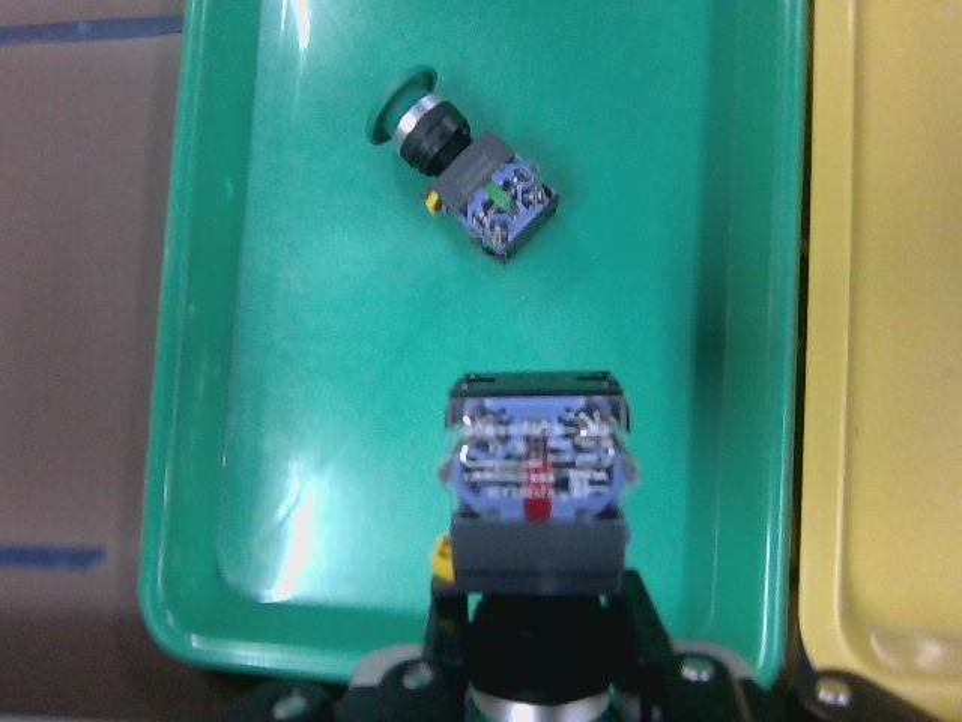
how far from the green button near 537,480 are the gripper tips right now 4.0cm
